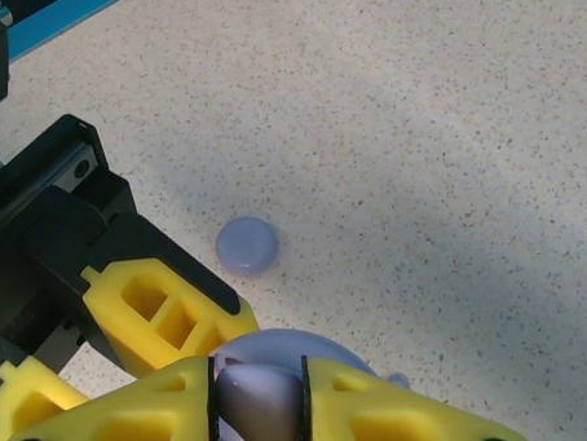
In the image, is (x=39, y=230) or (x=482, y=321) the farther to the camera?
(x=482, y=321)

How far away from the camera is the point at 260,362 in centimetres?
10.1

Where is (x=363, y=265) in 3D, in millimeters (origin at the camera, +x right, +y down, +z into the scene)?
(54, 35, 405)

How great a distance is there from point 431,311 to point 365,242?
0.236ft

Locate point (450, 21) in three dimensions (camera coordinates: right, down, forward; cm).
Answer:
(16.0, -20.4, 52.1)

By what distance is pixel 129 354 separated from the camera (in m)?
0.128

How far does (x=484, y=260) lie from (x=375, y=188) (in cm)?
10.2

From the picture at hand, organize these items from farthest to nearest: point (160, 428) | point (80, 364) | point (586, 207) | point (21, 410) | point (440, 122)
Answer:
point (440, 122) > point (586, 207) > point (80, 364) > point (21, 410) > point (160, 428)

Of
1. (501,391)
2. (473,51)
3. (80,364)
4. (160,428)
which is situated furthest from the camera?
(473,51)

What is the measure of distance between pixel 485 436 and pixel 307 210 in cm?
36.8

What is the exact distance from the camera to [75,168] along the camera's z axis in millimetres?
140

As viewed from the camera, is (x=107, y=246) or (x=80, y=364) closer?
(x=107, y=246)

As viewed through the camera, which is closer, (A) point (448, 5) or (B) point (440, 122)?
(B) point (440, 122)

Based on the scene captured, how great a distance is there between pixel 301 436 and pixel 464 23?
0.520m

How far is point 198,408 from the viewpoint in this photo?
0.071m

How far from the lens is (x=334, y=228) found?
422mm

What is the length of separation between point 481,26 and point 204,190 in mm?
324

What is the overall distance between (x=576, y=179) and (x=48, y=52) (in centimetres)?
54.9

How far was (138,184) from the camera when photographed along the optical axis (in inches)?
18.02

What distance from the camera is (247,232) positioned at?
15.99 inches

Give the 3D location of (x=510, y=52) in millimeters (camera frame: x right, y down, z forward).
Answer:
(208, -162, 495)

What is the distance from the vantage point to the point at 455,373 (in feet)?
1.196

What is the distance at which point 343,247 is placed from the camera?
414 millimetres
